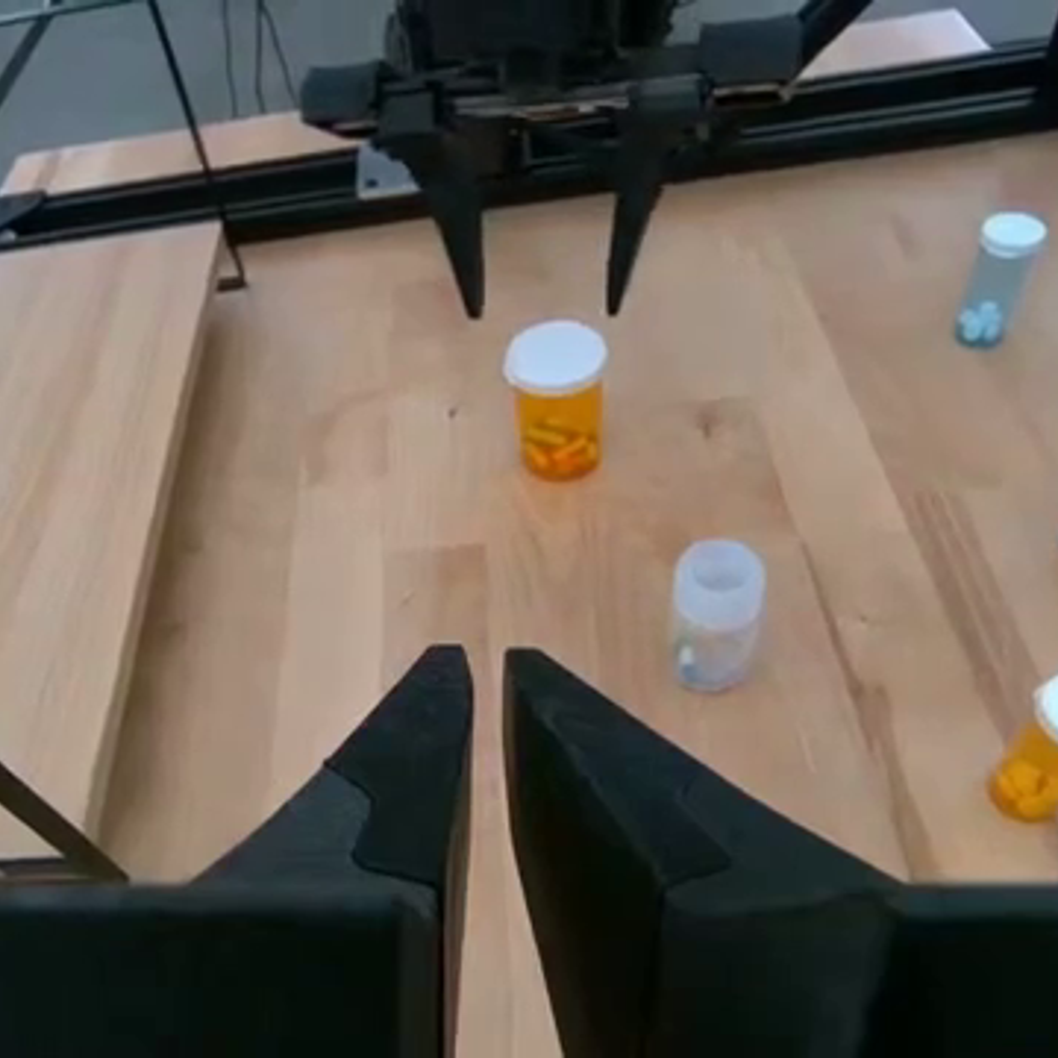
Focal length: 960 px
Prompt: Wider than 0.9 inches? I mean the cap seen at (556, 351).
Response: yes

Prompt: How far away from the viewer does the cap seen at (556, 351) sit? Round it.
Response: Approximately 43 centimetres.

